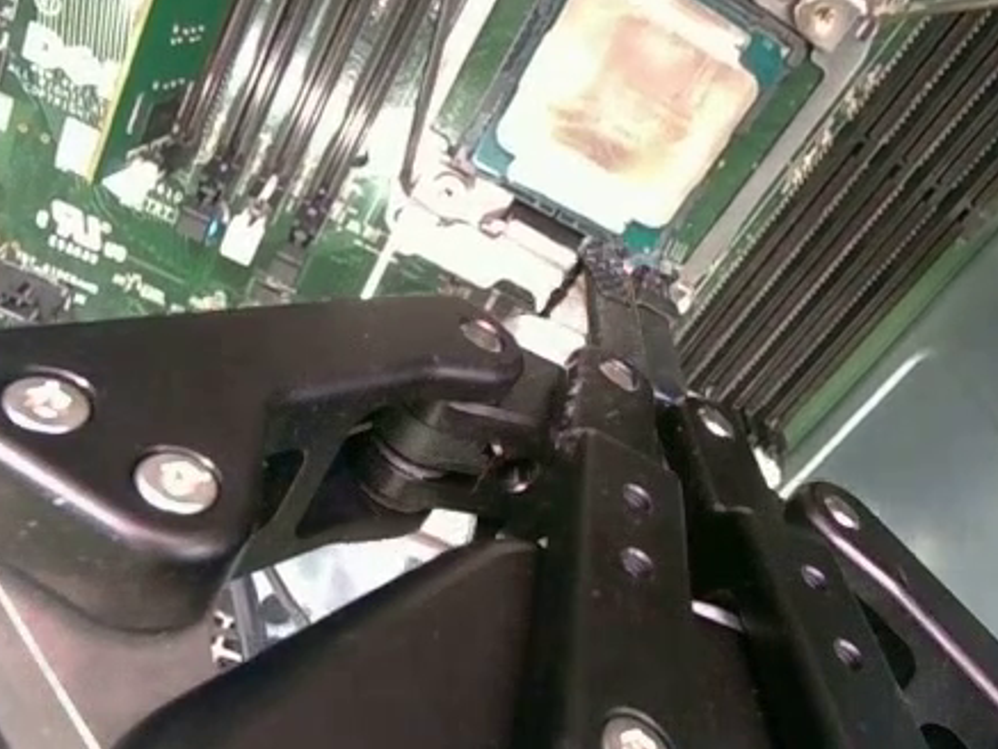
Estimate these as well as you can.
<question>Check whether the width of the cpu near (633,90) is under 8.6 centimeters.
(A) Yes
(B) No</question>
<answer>A</answer>
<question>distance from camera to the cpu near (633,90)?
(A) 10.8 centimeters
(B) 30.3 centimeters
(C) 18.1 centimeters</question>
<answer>C</answer>
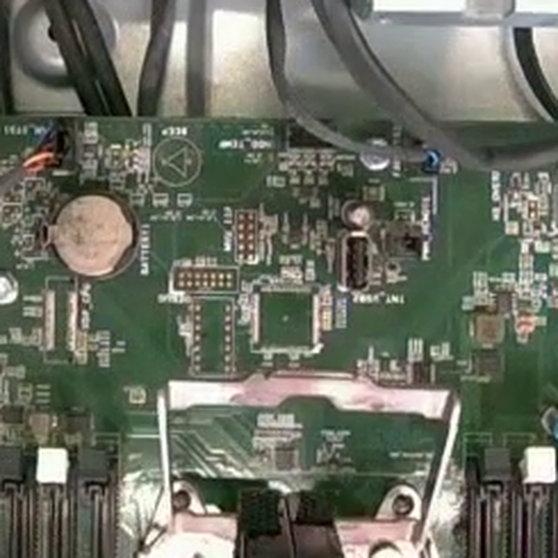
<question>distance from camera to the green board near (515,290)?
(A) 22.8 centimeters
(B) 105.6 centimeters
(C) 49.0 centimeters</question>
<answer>A</answer>
